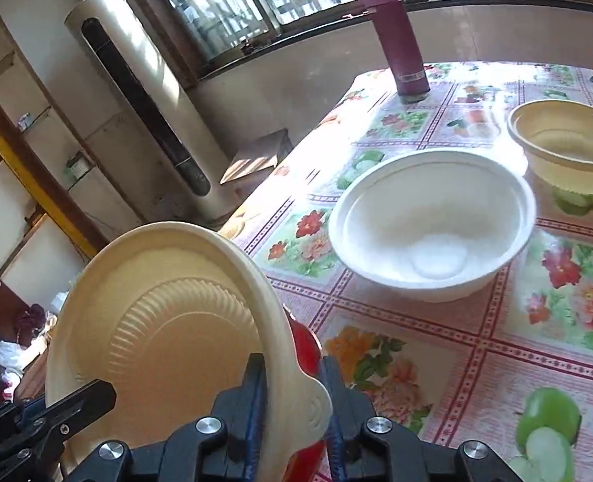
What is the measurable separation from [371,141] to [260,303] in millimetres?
384

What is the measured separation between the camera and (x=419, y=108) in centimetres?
45.7

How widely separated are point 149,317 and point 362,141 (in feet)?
1.239

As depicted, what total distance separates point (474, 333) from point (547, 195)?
6.45 inches

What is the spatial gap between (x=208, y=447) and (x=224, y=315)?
0.303 ft

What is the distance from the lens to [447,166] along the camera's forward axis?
25.3cm

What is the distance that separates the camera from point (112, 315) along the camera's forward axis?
157 millimetres

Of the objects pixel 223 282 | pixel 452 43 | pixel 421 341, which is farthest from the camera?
pixel 452 43

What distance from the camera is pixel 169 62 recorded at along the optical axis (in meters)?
1.703

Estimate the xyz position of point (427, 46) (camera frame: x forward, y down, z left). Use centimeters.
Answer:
(106.0, -80.3, -52.5)

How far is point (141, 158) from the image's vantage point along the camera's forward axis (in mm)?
1900

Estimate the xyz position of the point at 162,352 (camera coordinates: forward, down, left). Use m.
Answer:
(0.161, 0.060, 0.075)

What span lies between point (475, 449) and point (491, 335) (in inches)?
5.66

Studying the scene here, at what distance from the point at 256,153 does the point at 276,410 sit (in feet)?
4.694

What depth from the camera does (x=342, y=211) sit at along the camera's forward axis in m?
0.253

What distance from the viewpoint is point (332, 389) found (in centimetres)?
9.1

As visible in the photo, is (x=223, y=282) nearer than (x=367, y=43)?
Yes

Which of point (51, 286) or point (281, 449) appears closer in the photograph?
point (281, 449)

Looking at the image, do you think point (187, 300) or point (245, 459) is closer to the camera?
point (245, 459)

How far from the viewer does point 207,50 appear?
69.83 inches

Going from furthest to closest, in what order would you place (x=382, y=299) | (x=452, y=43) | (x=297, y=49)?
(x=297, y=49)
(x=452, y=43)
(x=382, y=299)

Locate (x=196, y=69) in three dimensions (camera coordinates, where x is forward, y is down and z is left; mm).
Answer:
(1813, -1127, 632)

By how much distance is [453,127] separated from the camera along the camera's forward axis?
1.245 ft
